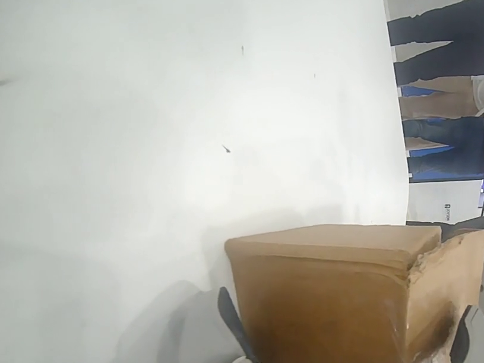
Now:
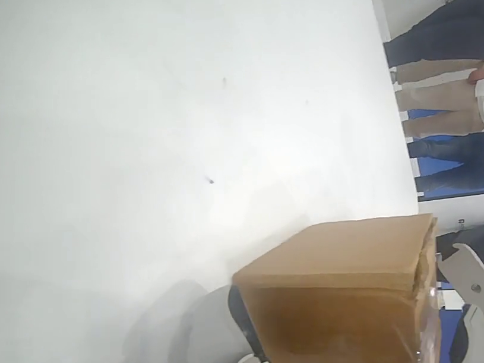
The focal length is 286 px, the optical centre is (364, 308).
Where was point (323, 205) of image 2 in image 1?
[325, 181]
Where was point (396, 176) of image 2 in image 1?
[391, 156]
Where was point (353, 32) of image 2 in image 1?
[360, 5]
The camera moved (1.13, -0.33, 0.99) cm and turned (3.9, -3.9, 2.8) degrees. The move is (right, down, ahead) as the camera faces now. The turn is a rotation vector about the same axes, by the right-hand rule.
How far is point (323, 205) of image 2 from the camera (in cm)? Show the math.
Match in image 1: (325, 181)
Lens distortion: small
Corrected for the turn = (325, 181) rotated by (-3.9, 3.9, -2.8) degrees = (340, 206)
Parallax in x = 340 - 323 = 17 px
Pixels from centre = 340 - 364 = -24 px
Depth = (focal length * move right - pixels from centre * move ahead) / parallax = (286 * 1.13 - (-24) * 0.99) / 17 = (323.18 - (-23.76)) / 17 = 346.94 / 17 = 20.4 cm
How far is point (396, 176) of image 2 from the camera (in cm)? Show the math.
Match in image 1: (391, 156)
Lens distortion: small
Corrected for the turn = (391, 156) rotated by (-3.9, 3.9, -2.8) degrees = (403, 178)
Parallax in x = 403 - 396 = 7 px, too small to triangulate
Depth: about 43.6 cm
